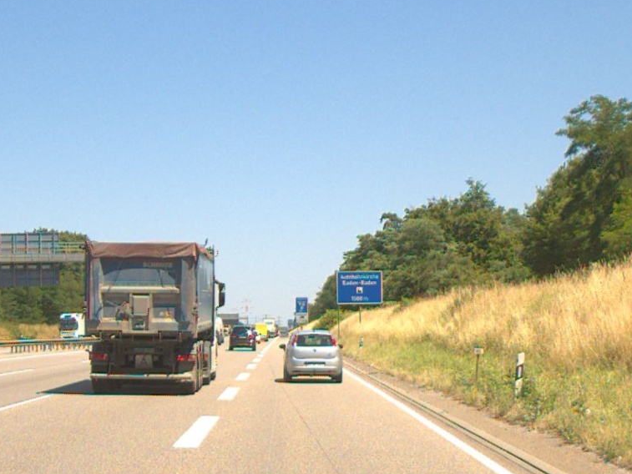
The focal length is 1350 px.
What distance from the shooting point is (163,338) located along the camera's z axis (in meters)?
30.7

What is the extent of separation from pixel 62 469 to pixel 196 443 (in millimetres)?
3330

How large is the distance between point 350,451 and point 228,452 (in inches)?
61.8

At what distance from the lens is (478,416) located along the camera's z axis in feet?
77.8

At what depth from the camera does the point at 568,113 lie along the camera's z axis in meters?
75.5

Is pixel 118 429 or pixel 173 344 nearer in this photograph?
pixel 118 429

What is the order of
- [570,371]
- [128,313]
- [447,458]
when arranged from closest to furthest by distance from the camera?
[447,458] < [570,371] < [128,313]

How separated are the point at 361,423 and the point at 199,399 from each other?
24.8 feet

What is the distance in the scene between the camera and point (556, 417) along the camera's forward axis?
796 inches

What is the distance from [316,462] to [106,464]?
7.85 feet

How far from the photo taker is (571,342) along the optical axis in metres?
27.7

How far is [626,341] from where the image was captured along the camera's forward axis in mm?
24053

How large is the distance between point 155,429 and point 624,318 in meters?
9.41

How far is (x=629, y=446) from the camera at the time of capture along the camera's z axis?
15.7 meters

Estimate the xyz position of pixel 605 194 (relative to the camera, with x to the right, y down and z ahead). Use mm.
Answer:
(15380, -2143, 72567)

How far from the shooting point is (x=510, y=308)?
130ft

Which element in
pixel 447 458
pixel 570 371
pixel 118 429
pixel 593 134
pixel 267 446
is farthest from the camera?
pixel 593 134

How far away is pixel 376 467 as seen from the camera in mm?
14844

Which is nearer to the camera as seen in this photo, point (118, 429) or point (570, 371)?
point (118, 429)

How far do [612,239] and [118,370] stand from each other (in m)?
41.7

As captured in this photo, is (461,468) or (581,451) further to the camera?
(581,451)

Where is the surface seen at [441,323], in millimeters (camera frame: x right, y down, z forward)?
(4700, 3117, 50785)

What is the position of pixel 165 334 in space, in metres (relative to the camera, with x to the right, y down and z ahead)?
(-3.27, 2.02, 29.14)
